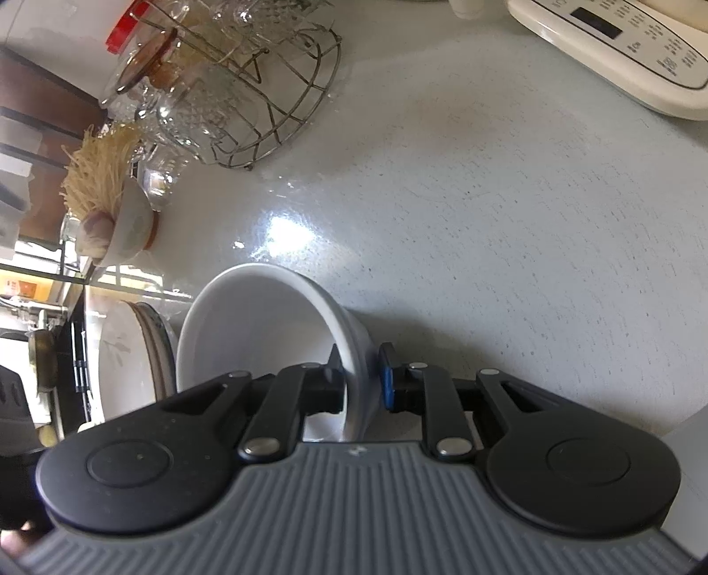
(1) If you measured from the camera, would the spot at pixel (342, 161) or the spot at pixel (617, 194) be closer?
Solution: spot at pixel (617, 194)
(2) If you measured from the camera, would the spot at pixel (518, 157) or the spot at pixel (158, 447) be closer?
Solution: spot at pixel (158, 447)
(3) If you measured from the camera, would the spot at pixel (264, 203) or the spot at pixel (462, 178) be closer?
Solution: spot at pixel (462, 178)
